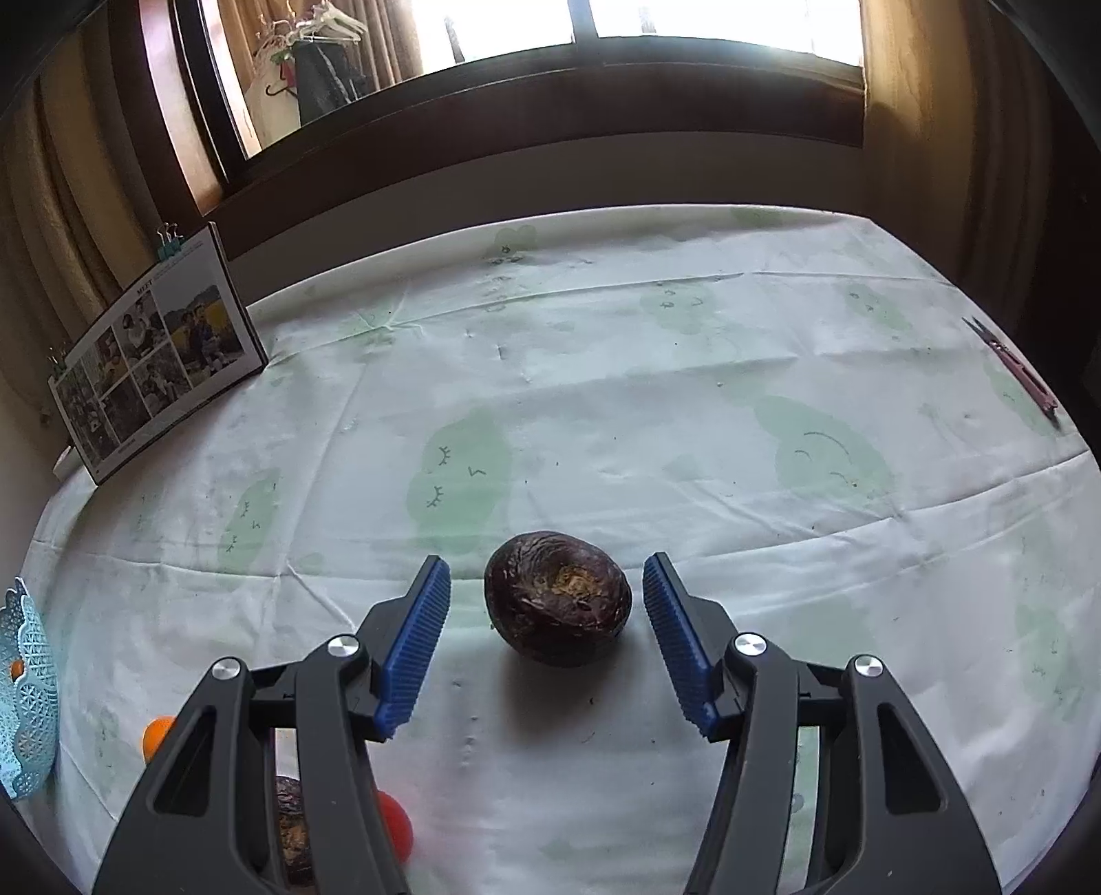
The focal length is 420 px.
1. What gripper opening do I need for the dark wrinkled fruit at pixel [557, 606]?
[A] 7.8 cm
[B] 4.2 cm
B
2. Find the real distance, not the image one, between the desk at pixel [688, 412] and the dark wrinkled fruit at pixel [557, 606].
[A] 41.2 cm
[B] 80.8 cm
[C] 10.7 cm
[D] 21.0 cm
C
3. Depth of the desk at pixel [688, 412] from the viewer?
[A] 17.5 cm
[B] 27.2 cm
A
